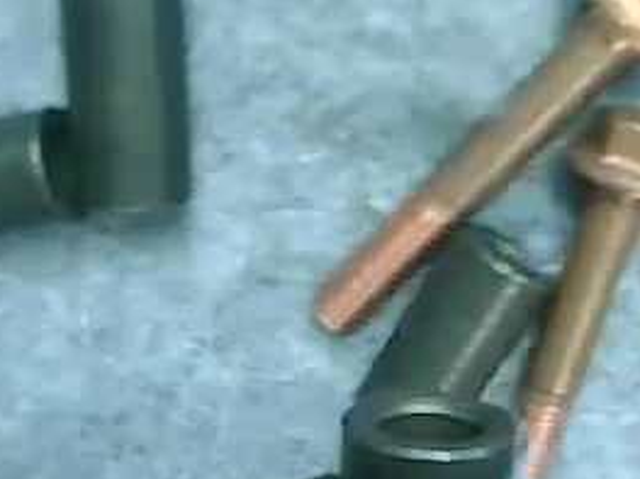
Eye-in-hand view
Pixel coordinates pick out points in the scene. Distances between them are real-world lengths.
Point (553, 436) and point (249, 300) are 56 millimetres apart.
The z-distance from the camera to point (249, 300) is 188 millimetres.
Point (354, 83) appears at a camera distance of 175 millimetres.
The depth of point (407, 130) is 176 millimetres.
